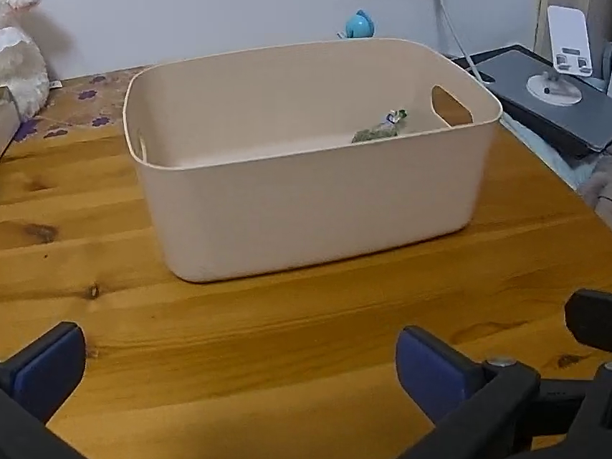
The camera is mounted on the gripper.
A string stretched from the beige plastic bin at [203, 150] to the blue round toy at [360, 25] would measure 38 centimetres.
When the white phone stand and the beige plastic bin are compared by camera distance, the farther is the white phone stand.
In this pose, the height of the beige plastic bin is 12 centimetres.
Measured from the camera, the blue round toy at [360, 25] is 77 centimetres away.
